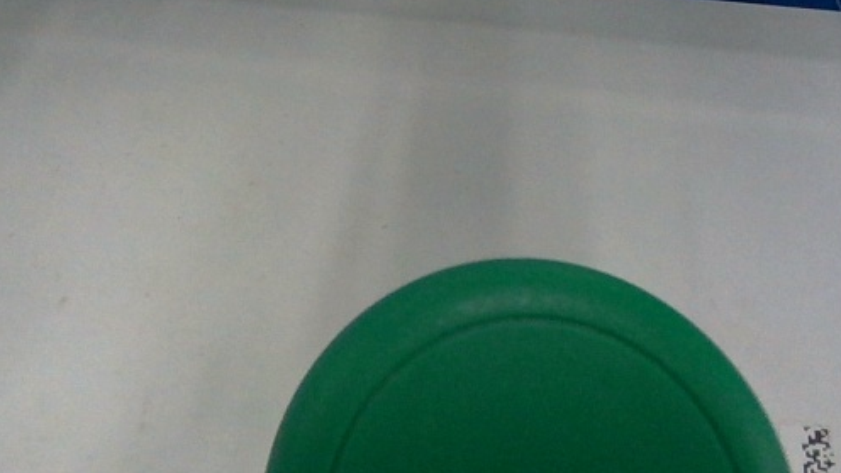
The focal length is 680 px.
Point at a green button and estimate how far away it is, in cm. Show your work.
Pixel: (531, 451)
Opposite edges: (277, 435), (777, 435)
Apparent size = 777 - 277 = 500 px
Physical size ≈ 5.2 cm
Distance = focal length * physical size / apparent size = 680 * 5.2 / 500 = 7.1 cm
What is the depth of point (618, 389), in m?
0.07
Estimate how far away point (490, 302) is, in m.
0.07
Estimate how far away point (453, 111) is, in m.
0.32
